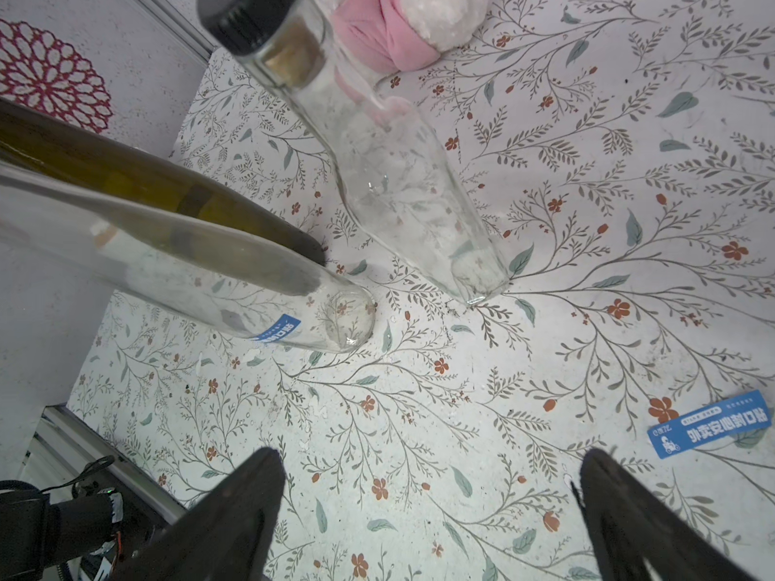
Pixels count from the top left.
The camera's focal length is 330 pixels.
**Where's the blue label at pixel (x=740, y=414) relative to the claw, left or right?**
Right, as far as I can tell.

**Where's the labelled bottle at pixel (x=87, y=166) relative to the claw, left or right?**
Left, as far as I can tell.

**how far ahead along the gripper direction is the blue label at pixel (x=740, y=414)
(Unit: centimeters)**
Looks like 10.1cm.

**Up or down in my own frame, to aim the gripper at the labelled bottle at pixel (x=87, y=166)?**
Move up.

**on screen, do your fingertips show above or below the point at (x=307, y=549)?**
In the 2D image, the fingertips are above the point at (x=307, y=549).

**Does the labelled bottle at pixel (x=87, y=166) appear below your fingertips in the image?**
No.

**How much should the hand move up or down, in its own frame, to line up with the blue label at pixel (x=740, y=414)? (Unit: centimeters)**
It's 8.7cm down.

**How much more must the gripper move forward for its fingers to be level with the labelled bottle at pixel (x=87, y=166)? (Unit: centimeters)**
Estimated 16.8cm.

